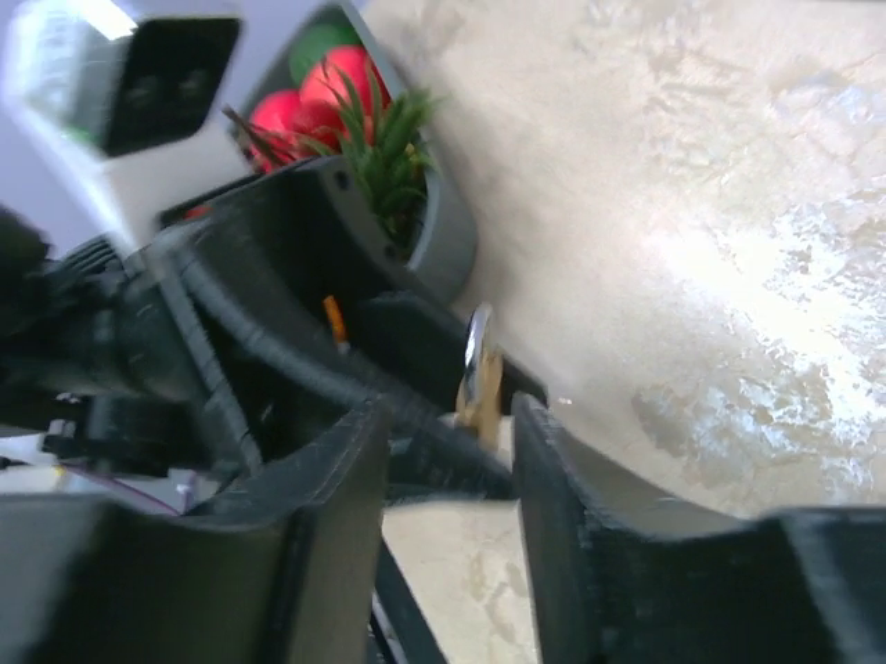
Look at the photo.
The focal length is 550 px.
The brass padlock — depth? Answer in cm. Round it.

16 centimeters.

